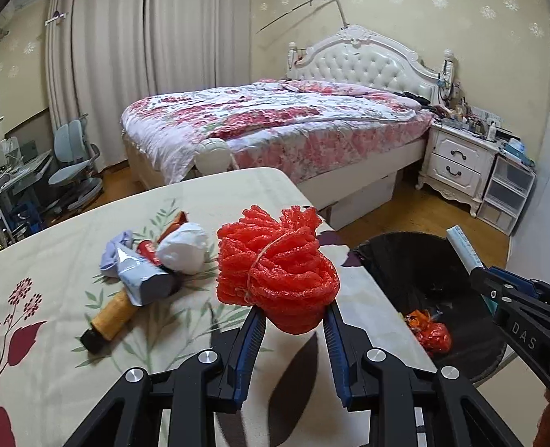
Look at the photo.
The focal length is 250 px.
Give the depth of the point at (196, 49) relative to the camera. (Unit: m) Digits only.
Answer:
2.30
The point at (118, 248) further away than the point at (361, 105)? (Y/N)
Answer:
N
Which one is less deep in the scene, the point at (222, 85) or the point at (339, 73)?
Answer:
point at (339, 73)
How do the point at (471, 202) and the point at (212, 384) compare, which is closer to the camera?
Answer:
point at (212, 384)
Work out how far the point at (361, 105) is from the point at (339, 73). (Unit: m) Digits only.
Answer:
1.30
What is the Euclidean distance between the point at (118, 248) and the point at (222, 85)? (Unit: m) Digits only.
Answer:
3.14
